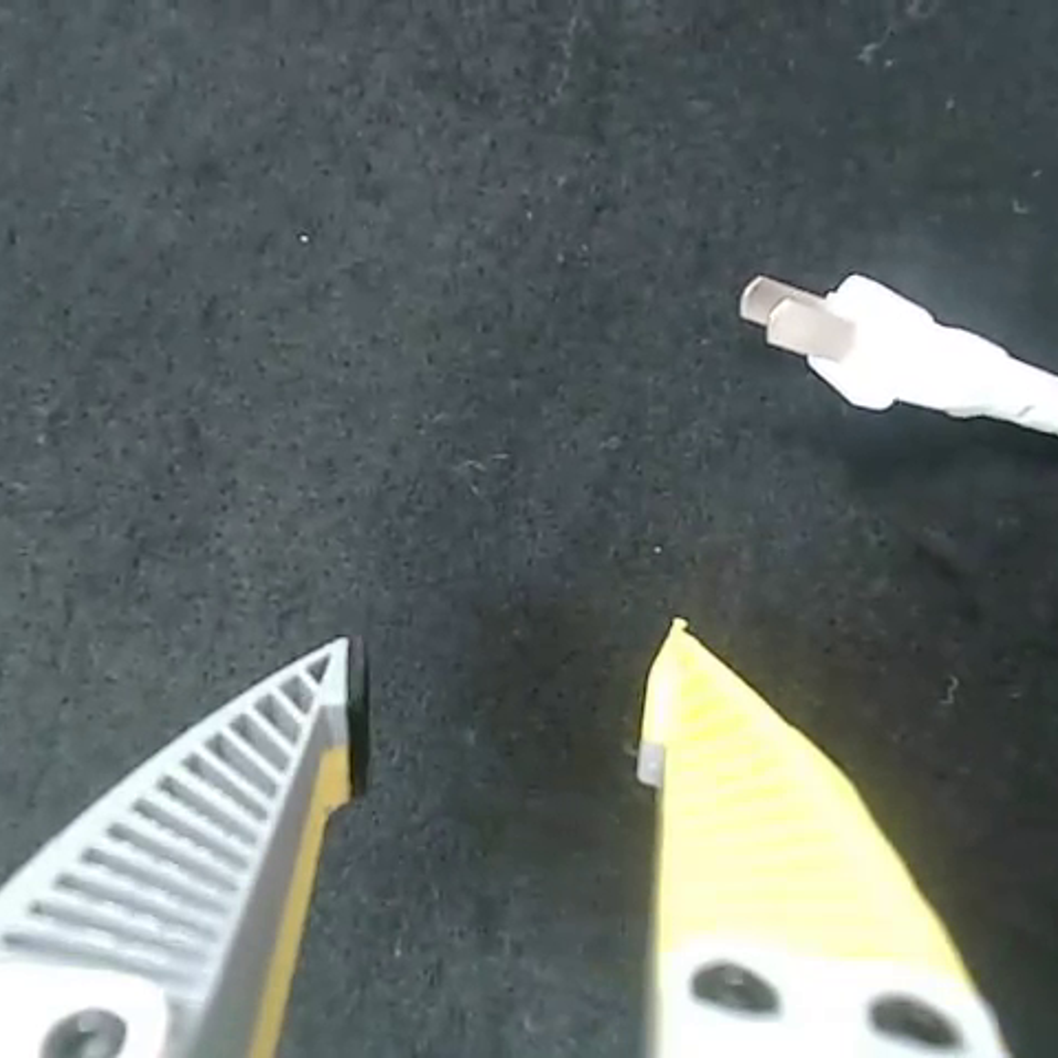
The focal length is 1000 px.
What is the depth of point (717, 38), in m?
0.159
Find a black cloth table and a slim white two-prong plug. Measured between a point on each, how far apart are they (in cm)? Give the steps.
Black cloth table: at (62, 265), depth ≈ 16.2 cm
Slim white two-prong plug: at (931, 371), depth ≈ 14.4 cm
Offset across the image ≈ 13.2 cm
Depth offset = 16.2 - 14.4 = 1.8 cm
Distance = √(offset across the image² + depth offset²) = √(13.2² + 1.8²) = 13.3 cm
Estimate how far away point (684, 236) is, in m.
0.157
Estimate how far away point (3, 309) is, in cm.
16.2
